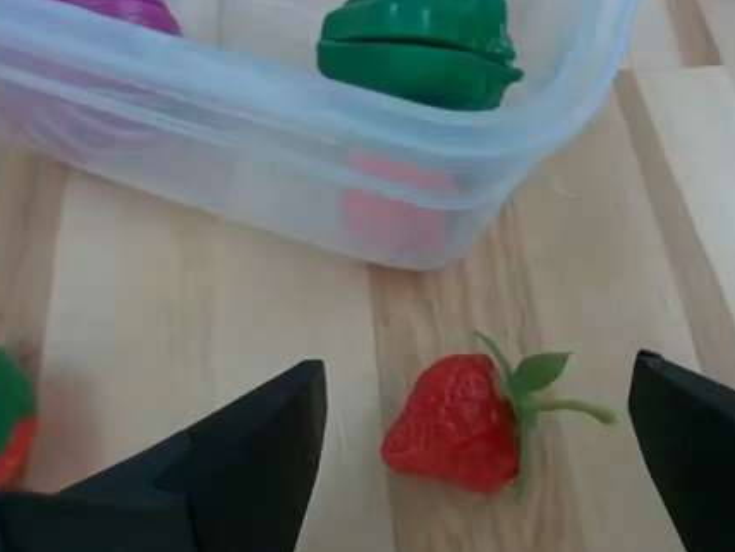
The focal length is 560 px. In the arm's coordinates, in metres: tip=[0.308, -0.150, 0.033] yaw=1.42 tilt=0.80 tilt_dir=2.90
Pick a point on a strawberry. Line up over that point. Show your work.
Strawberry: pixel (457, 434)
Going straight down, the gripper lands at: (465, 396)
Gap right in the picture ≈ -0.002 m
Gap up in the picture ≈ -0.007 m
Picture right, in the arm's axes = (cos(yaw), sin(yaw)) = (cos(1.42), sin(1.42)) = (0.150, 0.989)
Picture up, in the arm's axes = (-sin(yaw), cos(yaw)) = (-0.989, 0.150)
Move = gap right × picture right + gap up × picture up = -0.002 × (0.150, 0.989) + (-0.007) × (-0.989, 0.150) = (0.007, -0.003) m
New position = tip + move = (0.308, -0.150) + (0.007, -0.003) = (0.315, -0.153) m
Distance to move = √(0.007² + (-0.003)²) = 0.008 m
Already lined up (within 0.02 m)? 0.008 < 0.02, so yes
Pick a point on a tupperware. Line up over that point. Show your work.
Tupperware: pixel (201, 116)
Going straight down, the gripper lands at: (465, 396)
Gap right in the picture ≈ -0.050 m
Gap up in the picture ≈ 0.033 m
Picture right, in the arm's axes = (cos(yaw), sin(yaw)) = (cos(1.42), sin(1.42)) = (0.150, 0.989)
Picture up, in the arm's axes = (-sin(yaw), cos(yaw)) = (-0.989, 0.150)
Move = gap right × picture right + gap up × picture up = -0.050 × (0.150, 0.989) + 0.033 × (-0.989, 0.150) = (-0.040, -0.044) m
New position = tip + move = (0.308, -0.150) + (-0.040, -0.044) = (0.268, -0.194) m
Distance to move = √((-0.040)² + (-0.044)²) = 0.059 m
Already lined up (within 0.02 m)? 0.059 ≥ 0.02, so no
